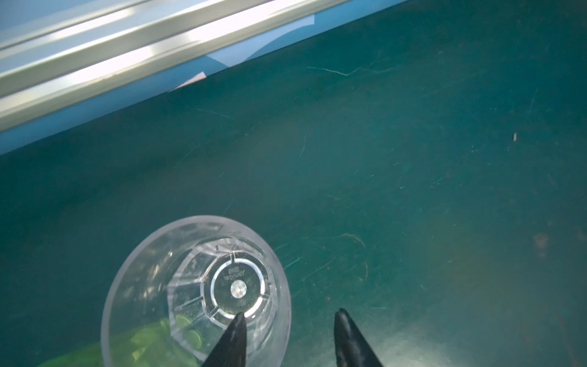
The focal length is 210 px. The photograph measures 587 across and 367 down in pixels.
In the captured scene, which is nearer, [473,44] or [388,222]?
[388,222]

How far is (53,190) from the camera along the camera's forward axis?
0.631 ft

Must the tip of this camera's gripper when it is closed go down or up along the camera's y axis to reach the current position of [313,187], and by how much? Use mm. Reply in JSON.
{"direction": "up", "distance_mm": 63}

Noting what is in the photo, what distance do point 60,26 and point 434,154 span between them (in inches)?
12.51

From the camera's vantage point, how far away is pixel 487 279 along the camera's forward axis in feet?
0.609

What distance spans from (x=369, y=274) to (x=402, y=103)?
6.84 inches

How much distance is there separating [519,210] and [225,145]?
295 mm

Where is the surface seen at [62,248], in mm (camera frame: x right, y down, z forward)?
(-201, 38, 181)

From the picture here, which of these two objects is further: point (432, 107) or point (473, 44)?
point (473, 44)

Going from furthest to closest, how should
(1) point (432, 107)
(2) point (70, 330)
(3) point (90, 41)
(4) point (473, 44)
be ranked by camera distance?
1. (4) point (473, 44)
2. (1) point (432, 107)
3. (2) point (70, 330)
4. (3) point (90, 41)

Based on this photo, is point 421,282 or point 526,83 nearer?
point 421,282

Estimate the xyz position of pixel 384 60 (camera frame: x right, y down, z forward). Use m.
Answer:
(0.109, -0.150, 0.235)

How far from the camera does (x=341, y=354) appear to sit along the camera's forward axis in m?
0.079

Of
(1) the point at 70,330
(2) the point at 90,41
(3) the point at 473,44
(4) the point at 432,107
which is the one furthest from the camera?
(3) the point at 473,44

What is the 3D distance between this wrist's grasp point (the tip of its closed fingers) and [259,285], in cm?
8.4

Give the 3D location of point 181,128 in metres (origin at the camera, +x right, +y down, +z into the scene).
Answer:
(-0.111, -0.070, 0.210)

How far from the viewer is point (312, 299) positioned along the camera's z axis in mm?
177

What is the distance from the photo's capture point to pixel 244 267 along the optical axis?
17.5 cm

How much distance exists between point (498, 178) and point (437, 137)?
0.229ft

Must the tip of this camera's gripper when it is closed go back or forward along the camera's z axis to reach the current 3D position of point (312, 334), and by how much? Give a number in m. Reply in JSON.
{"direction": "forward", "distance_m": 0.077}

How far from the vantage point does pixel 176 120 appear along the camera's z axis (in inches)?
8.33

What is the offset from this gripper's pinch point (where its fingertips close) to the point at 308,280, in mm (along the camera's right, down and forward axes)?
(17, 14, 86)

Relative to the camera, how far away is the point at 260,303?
17.0cm

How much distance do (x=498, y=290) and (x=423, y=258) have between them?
70mm

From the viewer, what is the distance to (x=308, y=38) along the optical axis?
238 millimetres

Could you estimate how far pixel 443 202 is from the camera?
0.200 metres

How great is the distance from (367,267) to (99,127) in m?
0.292
